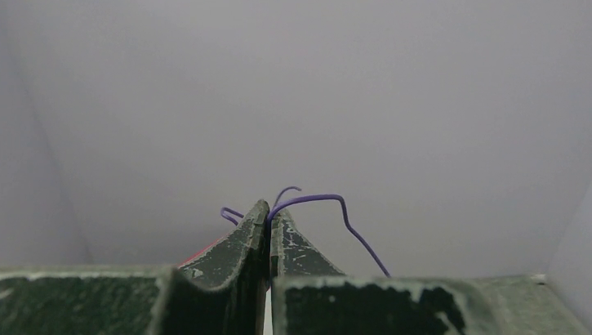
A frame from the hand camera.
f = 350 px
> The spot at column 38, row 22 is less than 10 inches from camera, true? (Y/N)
N
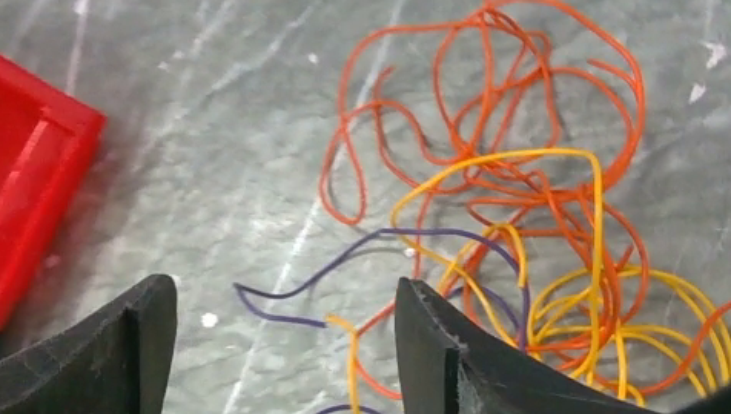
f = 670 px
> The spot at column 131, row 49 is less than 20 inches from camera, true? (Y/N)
Y
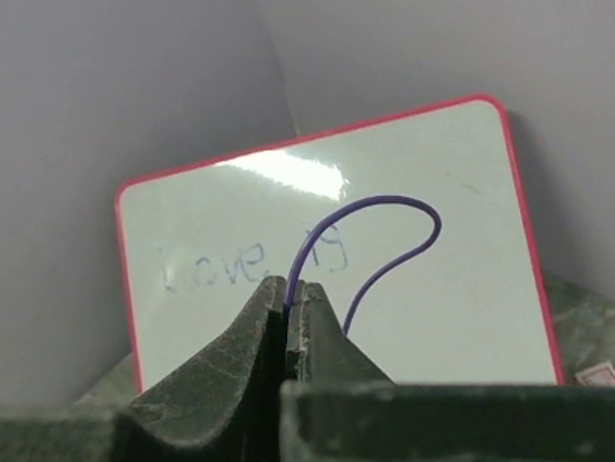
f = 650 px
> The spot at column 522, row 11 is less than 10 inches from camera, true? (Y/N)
N
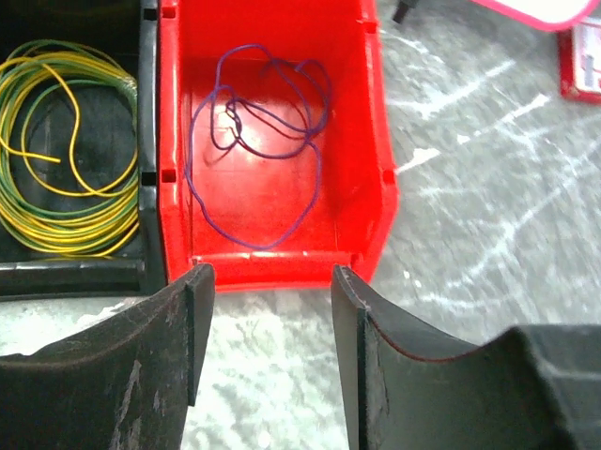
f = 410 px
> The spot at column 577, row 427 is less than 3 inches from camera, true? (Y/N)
Y
